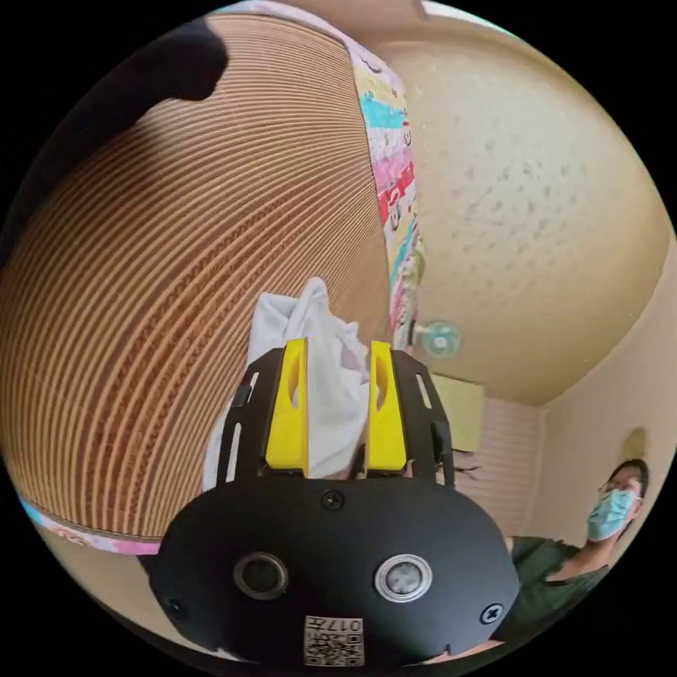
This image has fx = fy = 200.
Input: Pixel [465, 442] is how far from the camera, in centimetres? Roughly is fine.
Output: 252 cm
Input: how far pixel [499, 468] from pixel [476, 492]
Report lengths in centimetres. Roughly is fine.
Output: 57 cm
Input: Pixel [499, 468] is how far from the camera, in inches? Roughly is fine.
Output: 91 in
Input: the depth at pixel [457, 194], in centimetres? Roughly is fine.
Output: 102 cm
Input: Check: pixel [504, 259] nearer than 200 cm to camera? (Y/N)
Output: Y
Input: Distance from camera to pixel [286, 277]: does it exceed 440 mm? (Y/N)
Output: N
